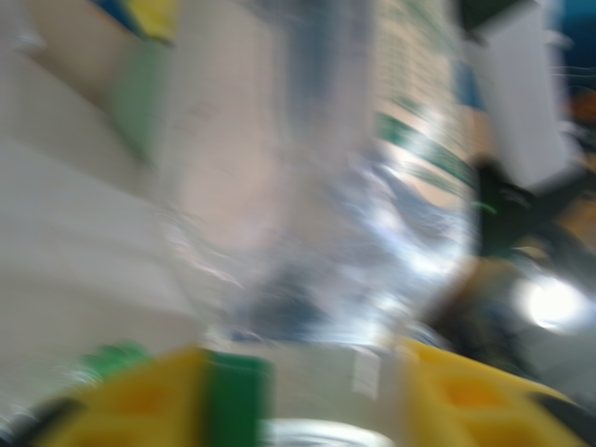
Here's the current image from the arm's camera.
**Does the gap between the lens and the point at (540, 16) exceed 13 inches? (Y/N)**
N

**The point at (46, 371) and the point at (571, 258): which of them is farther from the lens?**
the point at (571, 258)

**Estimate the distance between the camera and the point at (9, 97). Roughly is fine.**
21 inches

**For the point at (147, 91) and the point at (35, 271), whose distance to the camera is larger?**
the point at (147, 91)

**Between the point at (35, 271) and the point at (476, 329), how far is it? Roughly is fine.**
57 inches

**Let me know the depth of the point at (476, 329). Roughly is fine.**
55 inches

